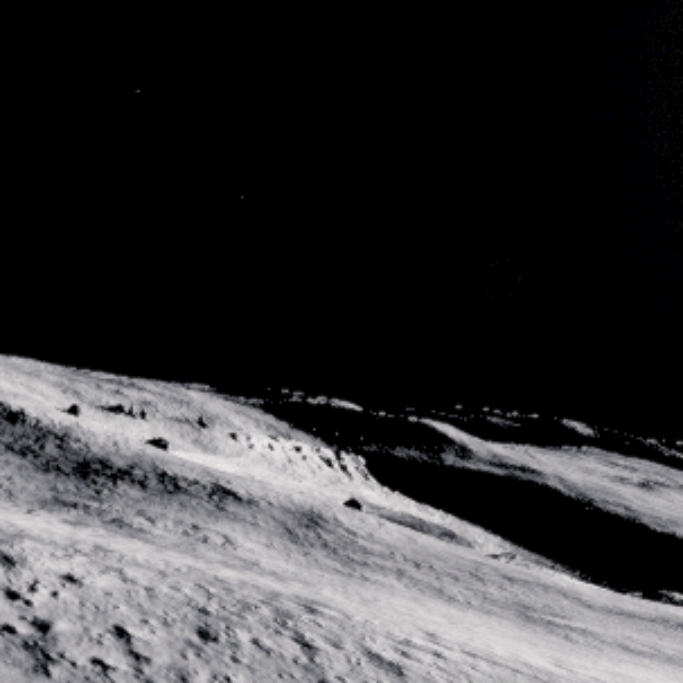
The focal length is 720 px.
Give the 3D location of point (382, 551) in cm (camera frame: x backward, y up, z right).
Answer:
(-5850, -1716, 336)

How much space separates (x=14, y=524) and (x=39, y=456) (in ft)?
144

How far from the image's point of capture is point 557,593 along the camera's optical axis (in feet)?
178

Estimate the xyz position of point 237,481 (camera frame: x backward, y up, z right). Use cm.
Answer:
(-7667, -1502, -1086)

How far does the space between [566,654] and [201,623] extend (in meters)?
18.7

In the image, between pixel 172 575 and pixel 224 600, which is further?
pixel 172 575

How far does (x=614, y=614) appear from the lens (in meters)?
50.2

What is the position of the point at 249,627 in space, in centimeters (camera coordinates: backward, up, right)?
(-1901, -755, -239)

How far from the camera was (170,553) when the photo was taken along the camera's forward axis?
3766 cm

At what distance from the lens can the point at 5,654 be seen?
13703 mm

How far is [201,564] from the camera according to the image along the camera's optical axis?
33698mm

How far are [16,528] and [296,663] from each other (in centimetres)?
1583

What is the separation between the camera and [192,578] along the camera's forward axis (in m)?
25.0

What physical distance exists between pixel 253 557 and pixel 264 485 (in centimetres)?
3197

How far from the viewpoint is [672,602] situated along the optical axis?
6842cm

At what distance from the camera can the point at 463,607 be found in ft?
137

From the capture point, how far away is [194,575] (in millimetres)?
25787

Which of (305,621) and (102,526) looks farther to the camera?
(102,526)

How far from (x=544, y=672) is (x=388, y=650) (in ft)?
19.5

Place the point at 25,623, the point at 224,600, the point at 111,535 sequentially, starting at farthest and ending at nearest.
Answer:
the point at 111,535 > the point at 224,600 > the point at 25,623

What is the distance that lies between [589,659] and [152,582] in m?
19.5

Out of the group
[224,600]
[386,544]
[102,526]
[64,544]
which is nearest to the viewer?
[224,600]

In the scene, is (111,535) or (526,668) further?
(111,535)
